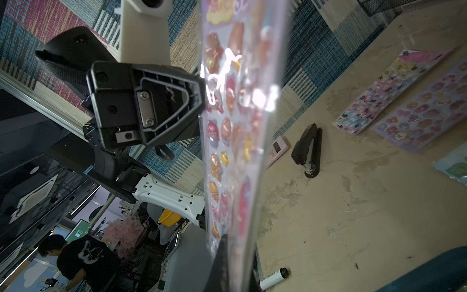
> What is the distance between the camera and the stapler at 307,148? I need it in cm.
Approximately 41.9 cm.
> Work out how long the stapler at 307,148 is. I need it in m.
0.130 m.
